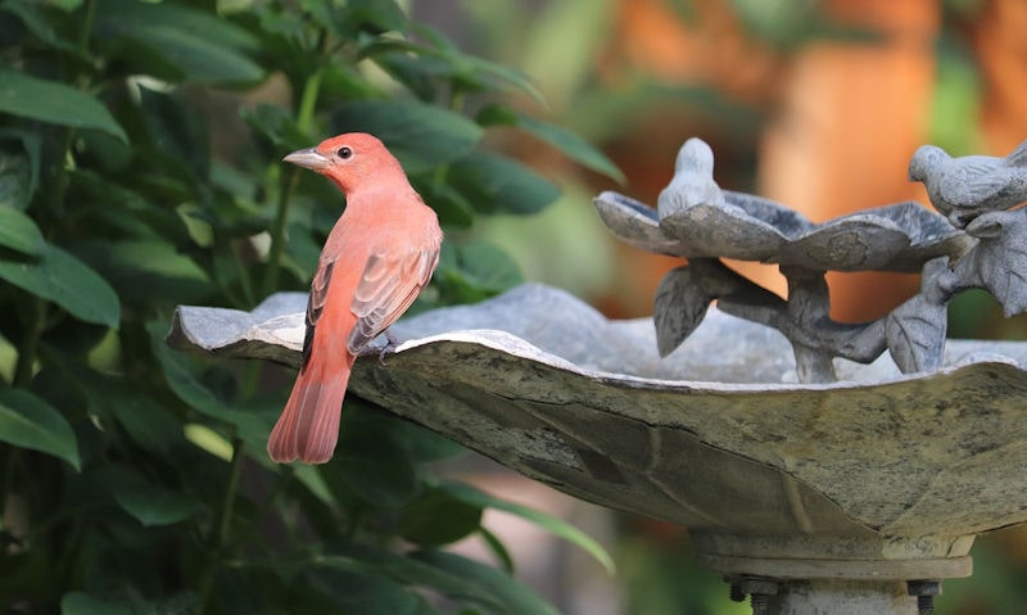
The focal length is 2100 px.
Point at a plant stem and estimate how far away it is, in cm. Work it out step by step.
Pixel: (290, 184)
Edges: (265, 294), (319, 68)
Apparent span = √((319 - 265)² + (294 - 68)²) = 232 px
True span ≈ 13.5 cm
Distance from the camera = focal length · true span / apparent span = 2100 · 13.5 / 232 = 122.2 cm
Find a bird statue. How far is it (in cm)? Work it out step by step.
Pixel: (691, 181)
Edges: (663, 218), (707, 145)
Apparent span = √((707 - 663)² + (218 - 145)²) = 85 px
True span ≈ 4.1 cm
Distance from the camera = focal length · true span / apparent span = 2100 · 4.1 / 85 = 101.3 cm
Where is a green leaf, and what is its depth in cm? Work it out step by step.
Pixel: (534, 519)
Edges: (444, 483), (615, 566)
Apparent span = √((615 - 444)² + (566 - 483)²) = 190 px
True span ≈ 11.4 cm
Distance from the camera = focal length · true span / apparent span = 2100 · 11.4 / 190 = 126.0 cm
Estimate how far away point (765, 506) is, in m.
0.955
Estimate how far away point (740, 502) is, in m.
0.958
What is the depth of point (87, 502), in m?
1.189
